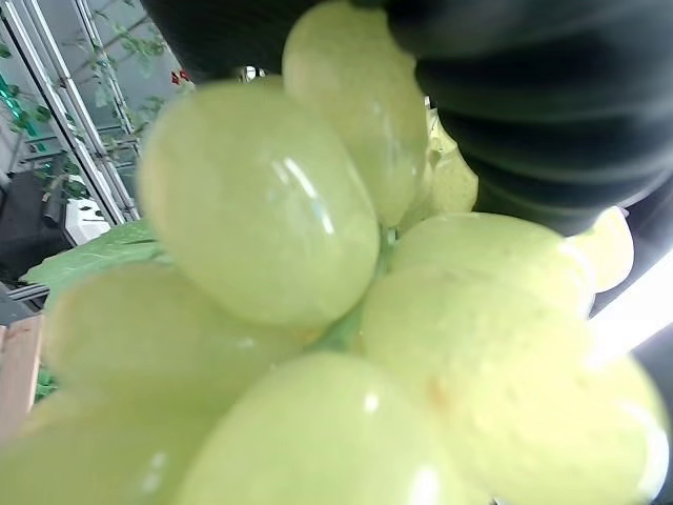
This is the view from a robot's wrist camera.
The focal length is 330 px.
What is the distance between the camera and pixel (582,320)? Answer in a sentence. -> The z-distance from the camera to pixel (582,320) is 0.069 m.
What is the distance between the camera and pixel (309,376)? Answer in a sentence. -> The z-distance from the camera to pixel (309,376) is 0.062 m.
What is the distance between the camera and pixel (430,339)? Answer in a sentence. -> The z-distance from the camera to pixel (430,339) is 0.063 m.
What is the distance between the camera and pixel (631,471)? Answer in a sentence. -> The z-distance from the camera to pixel (631,471) is 0.059 m.
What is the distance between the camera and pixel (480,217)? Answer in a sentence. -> The z-distance from the camera to pixel (480,217) is 0.075 m.
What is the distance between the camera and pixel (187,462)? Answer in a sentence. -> The z-distance from the camera to pixel (187,462) is 0.062 m.
